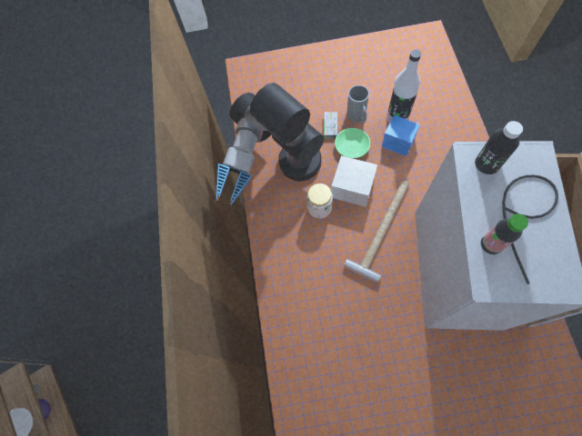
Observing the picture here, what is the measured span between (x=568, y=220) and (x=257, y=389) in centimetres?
134.4

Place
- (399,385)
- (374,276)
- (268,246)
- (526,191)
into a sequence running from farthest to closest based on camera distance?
(268,246) → (374,276) → (399,385) → (526,191)

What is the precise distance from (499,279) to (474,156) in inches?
10.85

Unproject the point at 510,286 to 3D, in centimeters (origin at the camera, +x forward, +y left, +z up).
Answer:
(79.8, -42.6, -13.3)

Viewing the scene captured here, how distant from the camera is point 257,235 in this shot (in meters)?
1.308

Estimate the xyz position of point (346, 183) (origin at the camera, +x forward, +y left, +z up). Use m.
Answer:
(1.260, -0.171, 0.107)

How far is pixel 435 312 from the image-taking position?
1.060 m

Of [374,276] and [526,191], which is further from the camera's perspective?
[374,276]

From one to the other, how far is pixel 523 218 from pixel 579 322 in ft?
5.713

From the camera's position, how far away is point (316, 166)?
134.6 cm

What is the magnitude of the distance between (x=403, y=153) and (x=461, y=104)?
11.69 inches

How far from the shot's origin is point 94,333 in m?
2.178

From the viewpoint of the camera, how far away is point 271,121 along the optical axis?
1.039 metres

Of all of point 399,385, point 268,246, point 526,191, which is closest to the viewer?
point 526,191

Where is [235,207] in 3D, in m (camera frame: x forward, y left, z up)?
(2.076, 0.278, 0.053)

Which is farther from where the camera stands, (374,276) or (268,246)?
(268,246)

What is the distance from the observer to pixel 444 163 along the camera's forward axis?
98.9 centimetres

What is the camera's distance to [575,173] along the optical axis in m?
0.934

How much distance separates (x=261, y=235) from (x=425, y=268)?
50.2 cm

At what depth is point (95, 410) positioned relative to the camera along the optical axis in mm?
2036

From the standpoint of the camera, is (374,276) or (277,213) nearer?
(374,276)

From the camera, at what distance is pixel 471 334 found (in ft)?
3.782

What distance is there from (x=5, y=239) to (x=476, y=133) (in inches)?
100.89
